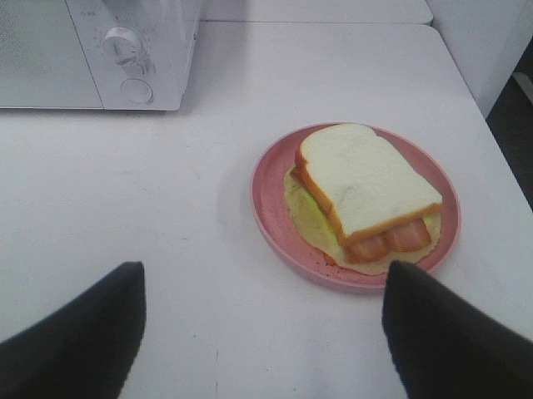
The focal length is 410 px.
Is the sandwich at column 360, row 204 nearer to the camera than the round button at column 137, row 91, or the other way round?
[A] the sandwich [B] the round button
A
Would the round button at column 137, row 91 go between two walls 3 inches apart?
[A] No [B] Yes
B
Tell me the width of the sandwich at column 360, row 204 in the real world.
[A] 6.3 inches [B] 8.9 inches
A
